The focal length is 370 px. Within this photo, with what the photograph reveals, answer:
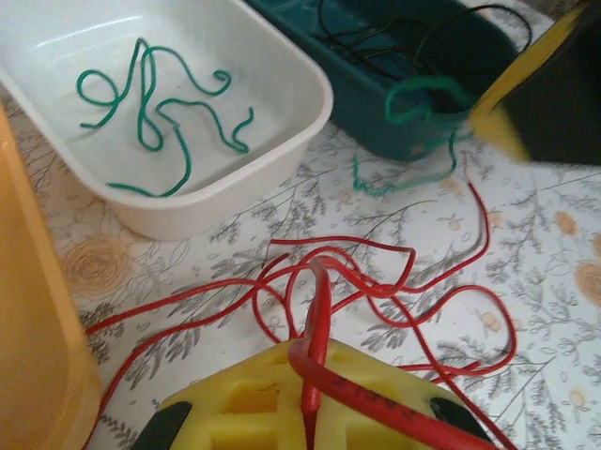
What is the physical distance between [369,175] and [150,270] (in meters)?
0.176

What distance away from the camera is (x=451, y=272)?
261 mm

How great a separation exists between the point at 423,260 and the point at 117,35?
31.7 cm

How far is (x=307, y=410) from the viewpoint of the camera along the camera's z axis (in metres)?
0.063

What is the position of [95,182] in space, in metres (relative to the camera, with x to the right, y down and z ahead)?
(-0.100, -0.021, 0.174)

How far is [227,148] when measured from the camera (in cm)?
27.8

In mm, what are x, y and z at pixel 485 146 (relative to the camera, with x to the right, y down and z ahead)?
(167, -73, 333)

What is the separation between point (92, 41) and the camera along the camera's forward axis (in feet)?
0.997

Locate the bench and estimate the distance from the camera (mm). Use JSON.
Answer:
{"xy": [545, 282], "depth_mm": 272}

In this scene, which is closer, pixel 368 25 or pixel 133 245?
pixel 133 245

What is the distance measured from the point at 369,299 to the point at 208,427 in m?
0.190

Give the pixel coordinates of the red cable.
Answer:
[319,319]

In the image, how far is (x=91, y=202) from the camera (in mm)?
240

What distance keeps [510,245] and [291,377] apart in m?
0.268

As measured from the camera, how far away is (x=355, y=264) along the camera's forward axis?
0.251m

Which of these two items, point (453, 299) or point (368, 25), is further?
point (368, 25)

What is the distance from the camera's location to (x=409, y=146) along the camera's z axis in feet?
0.875

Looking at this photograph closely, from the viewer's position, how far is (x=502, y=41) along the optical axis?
30.5 centimetres

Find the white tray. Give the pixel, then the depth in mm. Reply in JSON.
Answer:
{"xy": [317, 103], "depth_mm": 242}

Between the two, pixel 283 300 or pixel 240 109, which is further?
pixel 240 109
